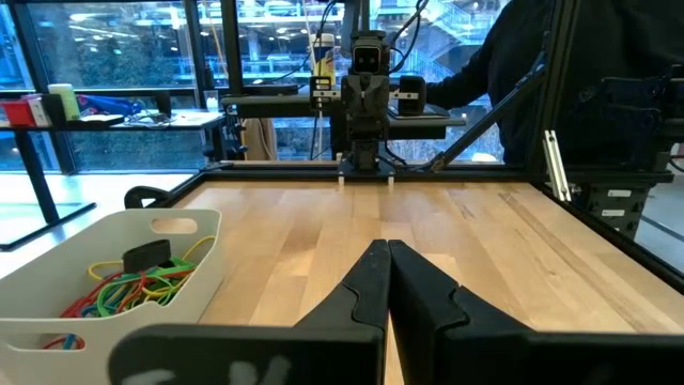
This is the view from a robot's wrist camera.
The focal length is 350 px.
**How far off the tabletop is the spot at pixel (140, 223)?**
66mm.

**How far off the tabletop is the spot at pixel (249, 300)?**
0mm.

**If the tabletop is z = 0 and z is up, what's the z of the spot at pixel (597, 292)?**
0mm.

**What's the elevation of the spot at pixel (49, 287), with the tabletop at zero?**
52mm.

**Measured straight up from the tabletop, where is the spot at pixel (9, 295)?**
69mm.

